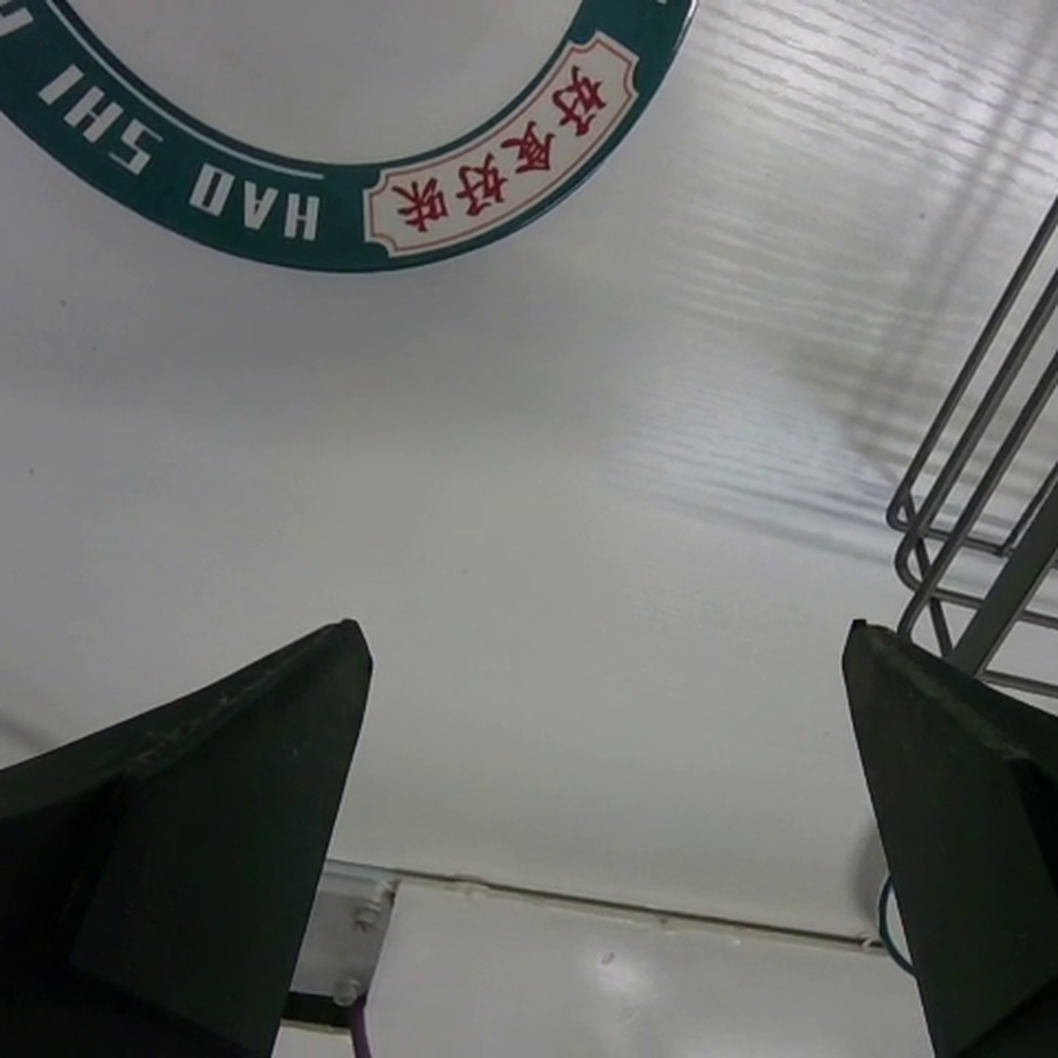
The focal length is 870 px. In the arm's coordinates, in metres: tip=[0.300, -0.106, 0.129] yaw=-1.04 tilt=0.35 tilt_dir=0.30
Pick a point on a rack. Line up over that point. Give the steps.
Rack: pixel (964, 523)
Going straight down, the gripper lands at: (581, 381)
Offset right in the image: about 0.117 m
Offset up in the image: about -0.044 m
Image right, in the arm's axes = (cos(yaw), sin(yaw)) = (cos(-1.04), sin(-1.04)) = (0.506, -0.862)
Image up, in the arm's axes = (-sin(yaw), cos(yaw)) = (0.862, 0.506)
Move = offset right * image right + offset up * image up = 0.117 * (0.506, -0.862) + (-0.044) * (0.862, 0.506) = (0.021, -0.123) m
Target = tip + move = (0.300, -0.106) + (0.021, -0.123) = (0.321, -0.229) m
Distance to move = sqrt(0.021^2 + (-0.123)^2) = 0.125 m
Already lined up (within 0.02 m)? 0.125 >= 0.02, so no
